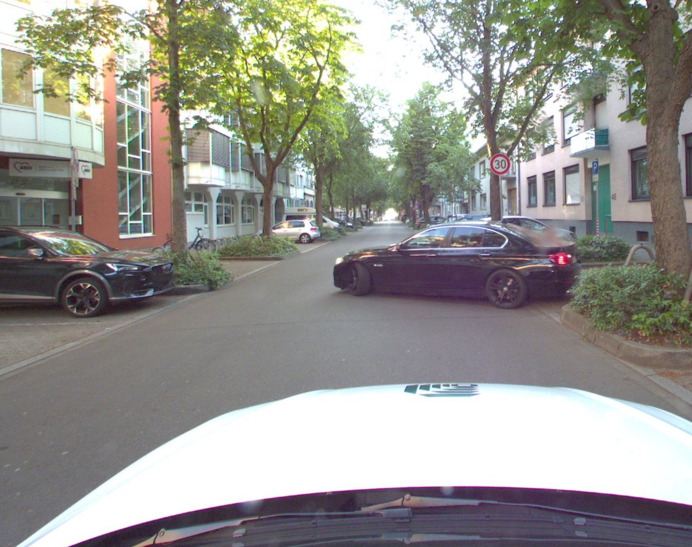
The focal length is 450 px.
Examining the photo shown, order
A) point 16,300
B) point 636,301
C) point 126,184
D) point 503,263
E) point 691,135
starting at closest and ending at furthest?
1. point 636,301
2. point 503,263
3. point 16,300
4. point 691,135
5. point 126,184

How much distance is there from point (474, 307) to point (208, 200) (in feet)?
80.4

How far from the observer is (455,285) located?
776 cm

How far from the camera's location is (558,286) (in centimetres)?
674

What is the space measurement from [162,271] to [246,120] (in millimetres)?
11211

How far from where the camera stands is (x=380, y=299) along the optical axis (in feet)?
27.7

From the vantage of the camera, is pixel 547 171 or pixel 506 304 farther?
pixel 547 171

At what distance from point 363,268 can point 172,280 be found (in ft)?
12.5

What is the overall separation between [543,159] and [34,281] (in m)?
23.5

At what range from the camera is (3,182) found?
60.1 ft

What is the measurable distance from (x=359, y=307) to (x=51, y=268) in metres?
5.30

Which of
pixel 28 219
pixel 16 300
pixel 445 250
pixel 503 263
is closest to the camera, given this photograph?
pixel 503 263

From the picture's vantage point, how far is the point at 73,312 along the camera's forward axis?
28.7ft

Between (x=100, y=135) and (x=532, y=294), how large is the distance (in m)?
15.8

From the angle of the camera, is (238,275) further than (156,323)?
Yes

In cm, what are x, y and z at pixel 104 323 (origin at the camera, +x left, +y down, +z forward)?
(365, 71, 819)

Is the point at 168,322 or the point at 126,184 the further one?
the point at 126,184

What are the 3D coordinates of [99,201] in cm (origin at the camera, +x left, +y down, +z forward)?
(900, -284, 1909)

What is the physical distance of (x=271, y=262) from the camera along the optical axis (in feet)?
57.9

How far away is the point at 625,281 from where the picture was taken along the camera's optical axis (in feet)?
17.1

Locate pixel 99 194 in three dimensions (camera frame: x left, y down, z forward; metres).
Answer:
(9.00, -3.10, 19.04)

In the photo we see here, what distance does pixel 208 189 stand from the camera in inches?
1118

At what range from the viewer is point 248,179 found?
31.8m
